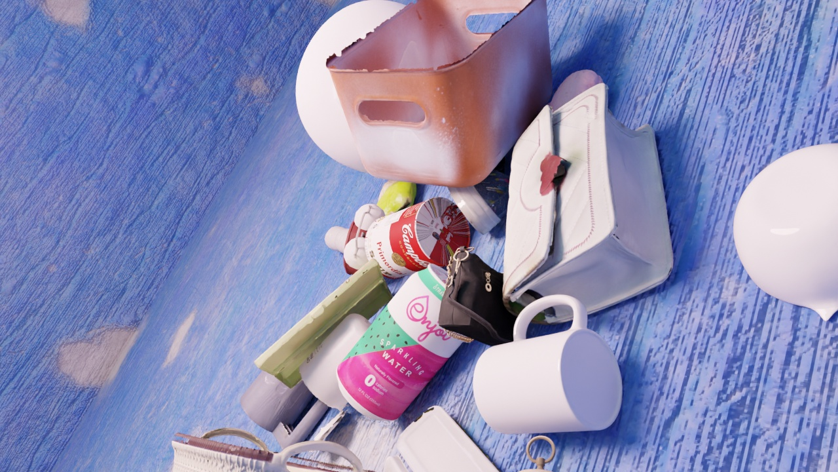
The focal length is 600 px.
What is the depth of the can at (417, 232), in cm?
77.6
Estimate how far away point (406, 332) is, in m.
0.610
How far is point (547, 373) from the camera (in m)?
0.448
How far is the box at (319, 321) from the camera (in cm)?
76.1
